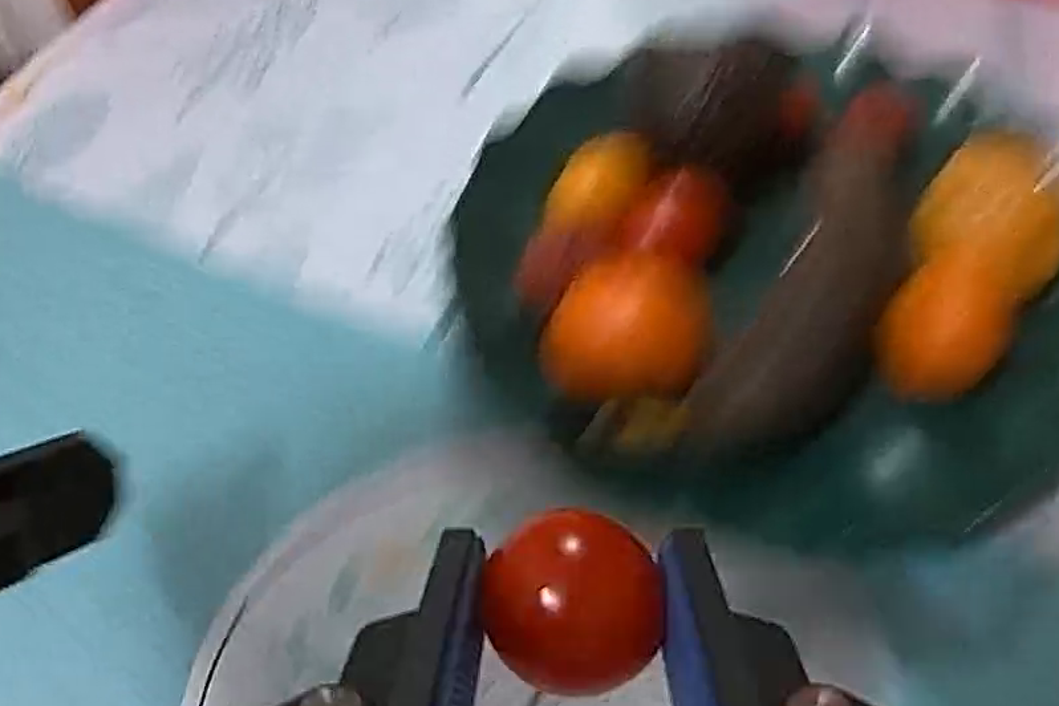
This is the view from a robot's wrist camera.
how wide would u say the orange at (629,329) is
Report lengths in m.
roughly 0.049 metres

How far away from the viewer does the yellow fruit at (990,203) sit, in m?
roughly 0.228 metres

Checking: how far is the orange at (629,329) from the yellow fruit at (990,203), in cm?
roughly 12.2 centimetres

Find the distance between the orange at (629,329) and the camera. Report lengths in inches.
roughly 8.8 inches

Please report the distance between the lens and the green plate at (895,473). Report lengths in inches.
roughly 8.7 inches

